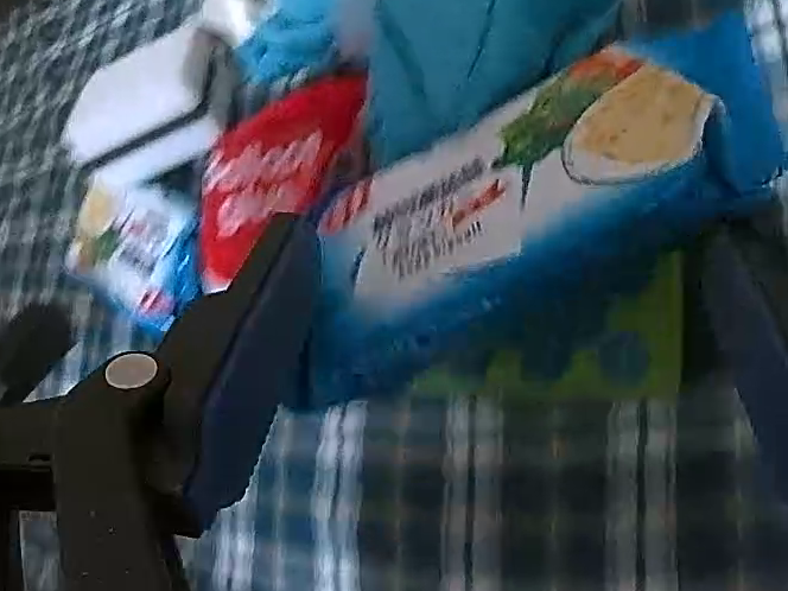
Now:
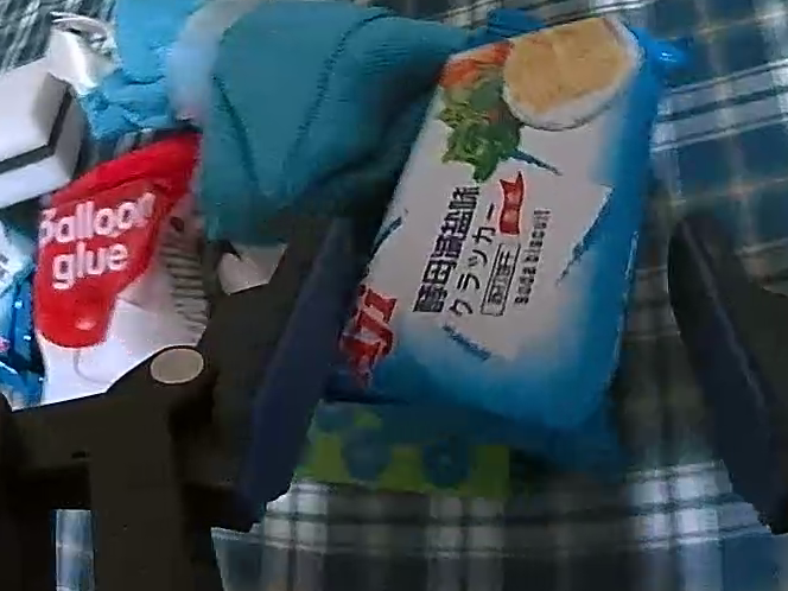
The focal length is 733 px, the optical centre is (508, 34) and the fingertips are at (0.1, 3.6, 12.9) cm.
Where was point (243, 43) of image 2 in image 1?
out of view
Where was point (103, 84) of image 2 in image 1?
[263, 29]
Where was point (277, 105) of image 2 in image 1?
[442, 31]
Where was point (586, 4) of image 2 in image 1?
out of view
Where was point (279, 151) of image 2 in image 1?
[451, 74]
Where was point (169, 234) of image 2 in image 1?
[336, 175]
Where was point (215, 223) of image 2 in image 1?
[385, 154]
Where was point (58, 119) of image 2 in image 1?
[208, 80]
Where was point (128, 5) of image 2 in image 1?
out of view
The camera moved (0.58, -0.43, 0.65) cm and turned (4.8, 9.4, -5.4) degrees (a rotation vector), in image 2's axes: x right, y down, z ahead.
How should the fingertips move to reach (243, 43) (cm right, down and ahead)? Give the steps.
Match in image 1: out of view, so can't triangulate
Estimated depth ≈ 15.0 cm
Right of the camera ≈ -5.7 cm
Down from the camera ≈ 0.2 cm
Offset = (right, down, depth) - fingertips = (-5.7, 0.2, 15.0) - (0.1, 3.6, 12.9) = (-5.8, -3.4, 2.1) cm
Would closing now pinch that exact spot? no
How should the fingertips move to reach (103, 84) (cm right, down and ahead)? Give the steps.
Match in image 1: (263, 29)
Lens distortion: too large to triangulate
Estimated depth ≈ 16.8 cm
Right of the camera ≈ -10.4 cm
Down from the camera ≈ 1.3 cm
Offset = (right, down, depth) - fingertips = (-10.4, 1.3, 16.8) - (0.1, 3.6, 12.9) = (-10.5, -2.3, 3.9) cm
Would closing now pinch that exact spot? no
